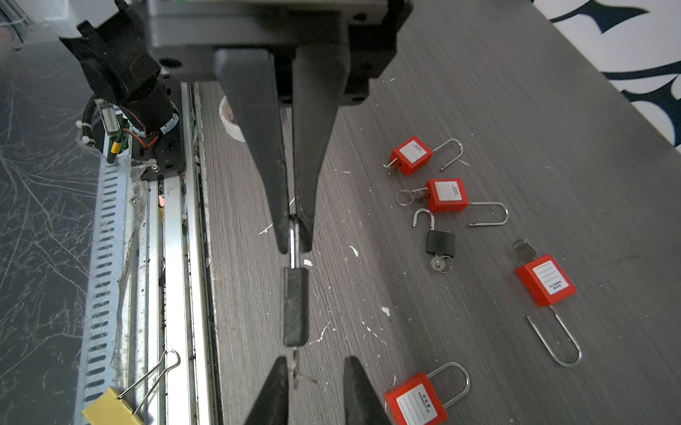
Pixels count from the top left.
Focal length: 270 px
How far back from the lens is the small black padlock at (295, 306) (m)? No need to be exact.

0.10 meters

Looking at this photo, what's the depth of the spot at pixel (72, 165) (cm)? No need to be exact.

35 centimeters

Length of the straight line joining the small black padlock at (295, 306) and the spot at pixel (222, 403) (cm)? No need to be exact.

24 centimeters

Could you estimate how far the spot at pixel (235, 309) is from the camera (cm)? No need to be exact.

30 centimeters

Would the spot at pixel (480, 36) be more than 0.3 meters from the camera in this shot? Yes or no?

yes

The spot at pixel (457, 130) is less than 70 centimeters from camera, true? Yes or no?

yes

